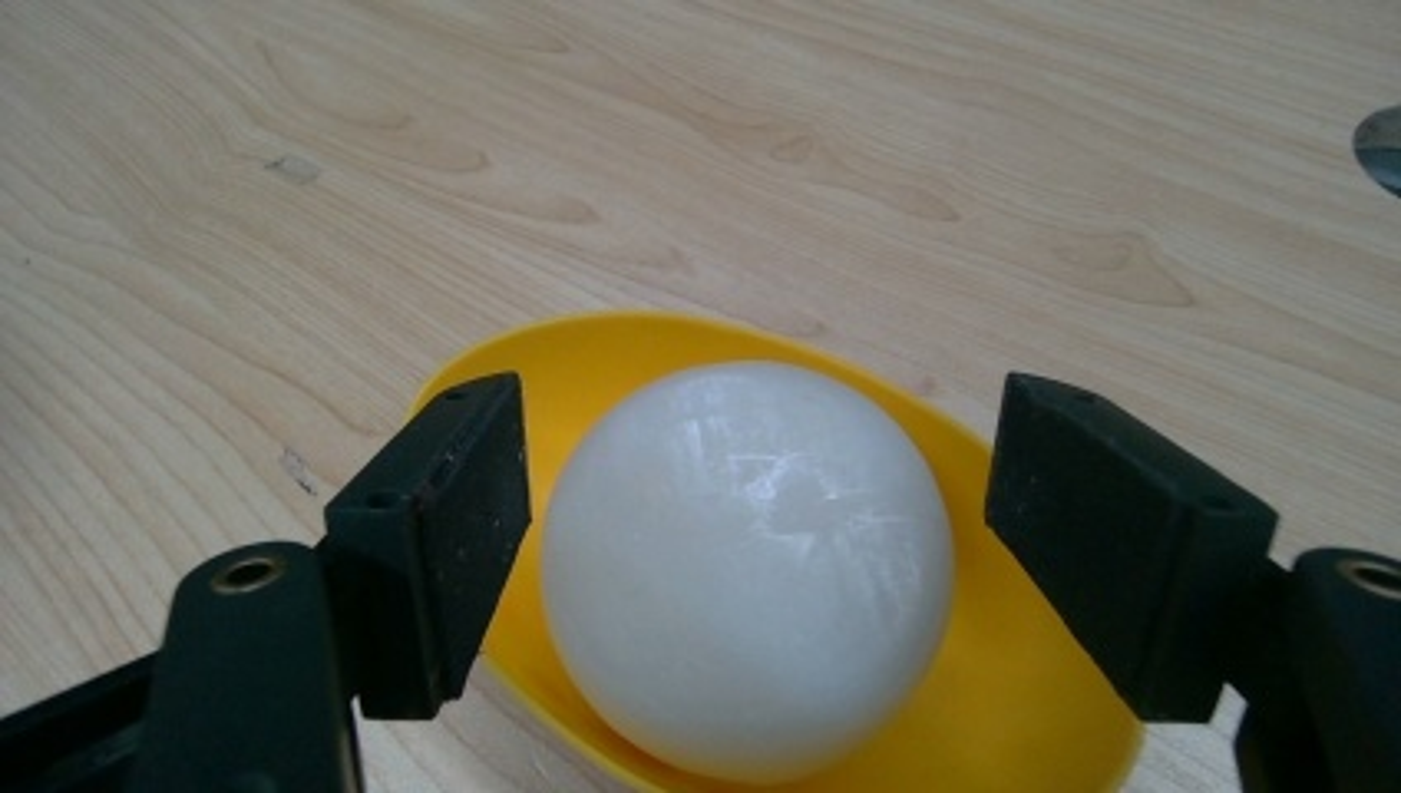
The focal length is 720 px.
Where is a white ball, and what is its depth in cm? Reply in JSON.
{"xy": [751, 566], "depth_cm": 10.2}
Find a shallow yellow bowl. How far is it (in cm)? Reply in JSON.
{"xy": [1012, 721], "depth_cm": 11.1}
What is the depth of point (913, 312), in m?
0.201
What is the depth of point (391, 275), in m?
0.226
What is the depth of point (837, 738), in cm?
9.9
